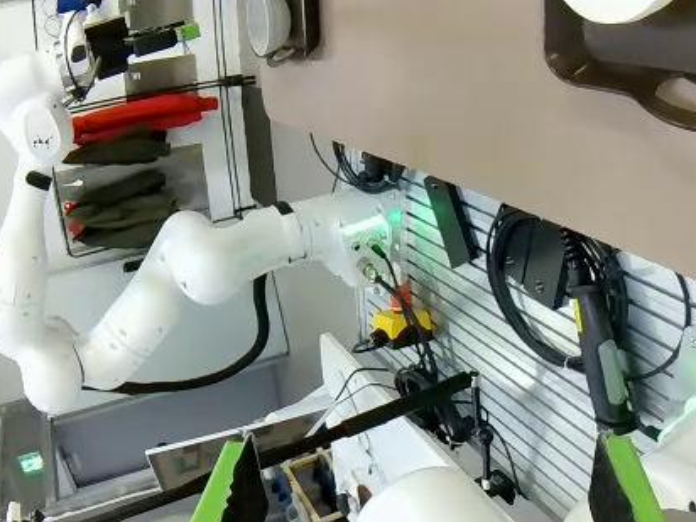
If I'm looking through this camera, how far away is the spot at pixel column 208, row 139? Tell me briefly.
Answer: Around 4.36 meters.
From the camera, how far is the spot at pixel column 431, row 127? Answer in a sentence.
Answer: I'd say 0.66 meters.
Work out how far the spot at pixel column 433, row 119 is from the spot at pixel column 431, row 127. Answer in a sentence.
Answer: My estimate is 0.01 meters.
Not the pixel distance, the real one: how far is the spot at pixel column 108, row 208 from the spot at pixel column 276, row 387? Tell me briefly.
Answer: 2.15 meters or so.
